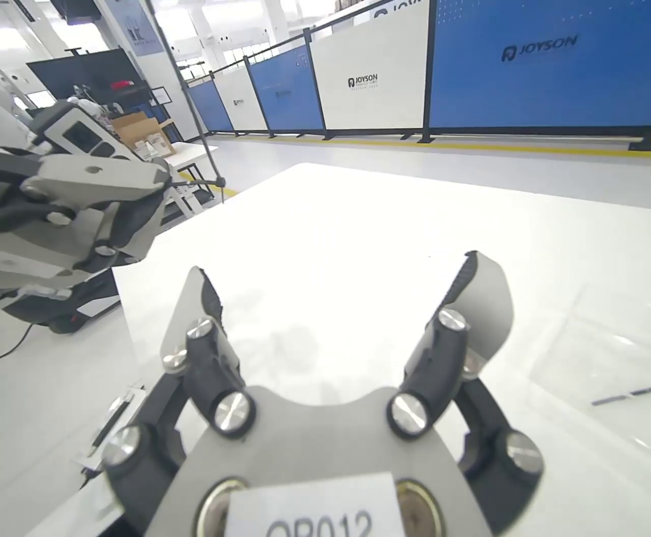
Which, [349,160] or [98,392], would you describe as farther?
[349,160]

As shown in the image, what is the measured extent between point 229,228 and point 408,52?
2.535 meters

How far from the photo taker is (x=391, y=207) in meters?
0.444

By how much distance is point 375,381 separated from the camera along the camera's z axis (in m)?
0.225

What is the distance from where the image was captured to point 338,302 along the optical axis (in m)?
0.306

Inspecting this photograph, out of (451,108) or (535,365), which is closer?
(535,365)

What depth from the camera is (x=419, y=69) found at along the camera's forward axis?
6.939ft

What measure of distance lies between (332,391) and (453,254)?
0.240 meters

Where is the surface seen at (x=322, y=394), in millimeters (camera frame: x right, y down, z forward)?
(-19, 143, 225)

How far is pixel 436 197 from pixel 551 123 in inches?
85.16

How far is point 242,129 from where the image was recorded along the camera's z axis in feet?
13.567

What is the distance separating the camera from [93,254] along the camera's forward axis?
5.29 inches

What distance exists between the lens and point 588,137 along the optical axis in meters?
1.694

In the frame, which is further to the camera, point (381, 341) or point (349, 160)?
point (349, 160)

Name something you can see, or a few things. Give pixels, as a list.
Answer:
- zip tie (197, 181)
- dark strip (617, 397)

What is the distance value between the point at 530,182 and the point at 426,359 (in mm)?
1959

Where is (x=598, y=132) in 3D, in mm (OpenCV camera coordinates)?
(1848, -857, 1623)

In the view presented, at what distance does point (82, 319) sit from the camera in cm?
144.3
